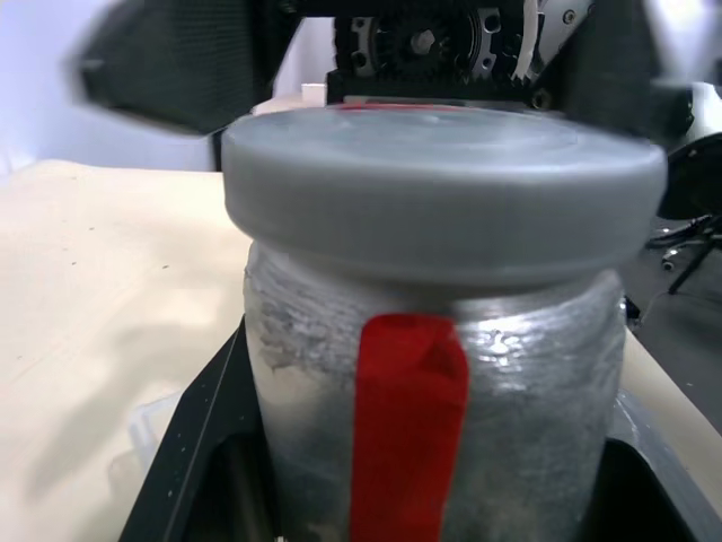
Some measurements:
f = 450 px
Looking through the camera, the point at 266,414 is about 2.4 in away.
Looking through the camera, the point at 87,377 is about 11.6 in away.
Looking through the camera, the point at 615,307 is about 2.6 in away.
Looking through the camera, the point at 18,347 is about 12.8 in away.
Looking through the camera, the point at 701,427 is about 10.7 in away.
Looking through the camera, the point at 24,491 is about 8.6 in away.
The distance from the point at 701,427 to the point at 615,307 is 11.2 in.
